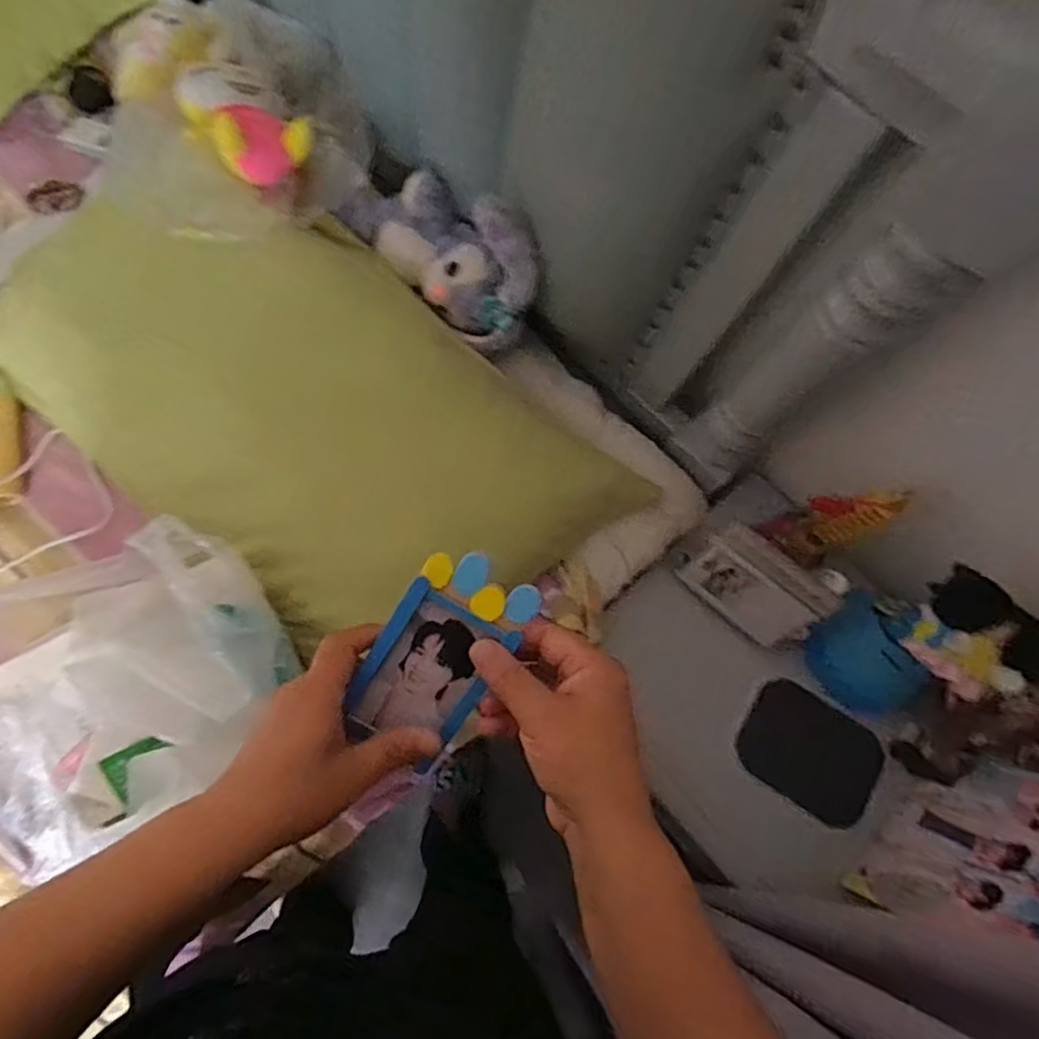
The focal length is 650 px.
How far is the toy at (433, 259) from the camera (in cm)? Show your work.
Edges: (363, 188), (517, 339)
Real size ≈ 24.4 cm
Apparent size = √((517 - 363)² + (339 - 188)²) = 216 px
Depth = focal length × real size / apparent size = 650 × 24.4 / 216 = 73.4 cm
